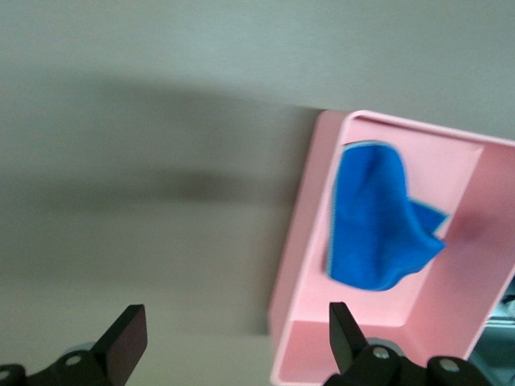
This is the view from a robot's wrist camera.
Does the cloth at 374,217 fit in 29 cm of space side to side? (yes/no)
Yes.
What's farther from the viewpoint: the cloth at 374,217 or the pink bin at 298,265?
The cloth.
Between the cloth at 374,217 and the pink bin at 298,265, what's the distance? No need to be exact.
Approximately 12 cm.
